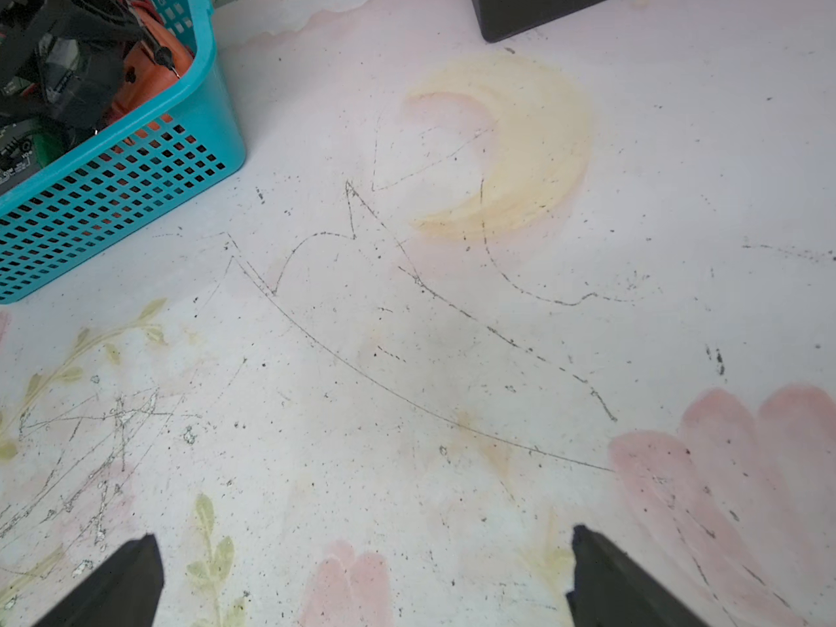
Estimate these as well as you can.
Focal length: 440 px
Measured against the claw, the basket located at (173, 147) lies left.
Along the gripper's pointing direction, the basket lies ahead of the fingertips by 28 centimetres.
